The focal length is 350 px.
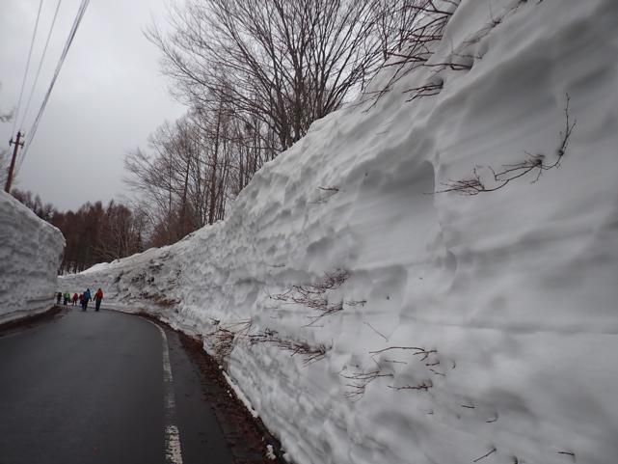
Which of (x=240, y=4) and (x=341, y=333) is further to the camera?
(x=240, y=4)

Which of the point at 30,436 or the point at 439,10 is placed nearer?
the point at 439,10

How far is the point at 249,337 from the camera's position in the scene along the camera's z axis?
18.5 ft

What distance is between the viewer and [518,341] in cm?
170

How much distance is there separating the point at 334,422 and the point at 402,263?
58.7 inches

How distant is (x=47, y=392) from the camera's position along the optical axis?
4922 millimetres

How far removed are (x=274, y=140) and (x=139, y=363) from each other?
909 centimetres

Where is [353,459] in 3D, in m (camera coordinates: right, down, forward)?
(0.33, 1.70, 2.62)

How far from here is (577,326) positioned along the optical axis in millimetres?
1498

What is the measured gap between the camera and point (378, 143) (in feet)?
11.1

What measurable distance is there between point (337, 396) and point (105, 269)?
30098 millimetres

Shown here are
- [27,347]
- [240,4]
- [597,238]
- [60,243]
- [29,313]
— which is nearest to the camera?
[597,238]

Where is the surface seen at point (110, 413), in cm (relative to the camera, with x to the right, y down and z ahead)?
(-247, 226, 437)

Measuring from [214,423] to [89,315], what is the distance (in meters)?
15.3

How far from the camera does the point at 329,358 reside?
328cm

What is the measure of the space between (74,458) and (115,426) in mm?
748

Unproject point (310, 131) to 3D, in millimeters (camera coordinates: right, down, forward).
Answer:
(32, -1683, 5887)

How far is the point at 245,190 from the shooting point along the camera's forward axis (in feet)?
27.0

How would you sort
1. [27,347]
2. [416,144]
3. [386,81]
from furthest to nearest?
1. [27,347]
2. [386,81]
3. [416,144]

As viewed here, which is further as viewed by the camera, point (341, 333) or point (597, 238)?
point (341, 333)

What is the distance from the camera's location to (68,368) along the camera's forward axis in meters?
6.24

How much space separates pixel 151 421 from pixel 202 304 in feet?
22.5

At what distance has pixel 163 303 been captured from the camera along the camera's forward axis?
1752 cm
